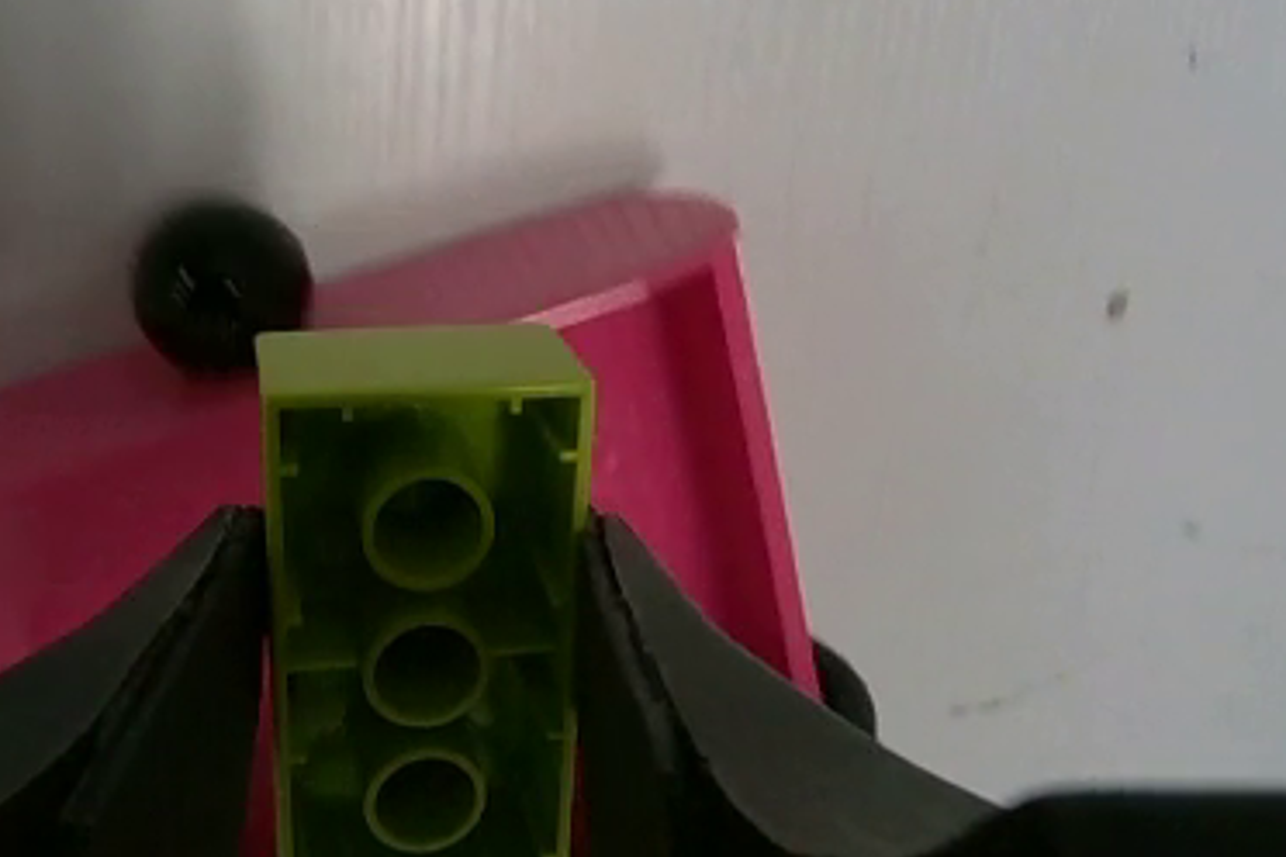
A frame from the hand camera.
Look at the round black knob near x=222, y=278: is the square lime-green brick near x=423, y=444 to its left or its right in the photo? right
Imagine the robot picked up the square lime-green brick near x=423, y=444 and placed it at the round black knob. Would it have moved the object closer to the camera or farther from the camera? farther
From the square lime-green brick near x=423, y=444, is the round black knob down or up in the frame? up
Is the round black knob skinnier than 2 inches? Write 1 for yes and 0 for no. 1
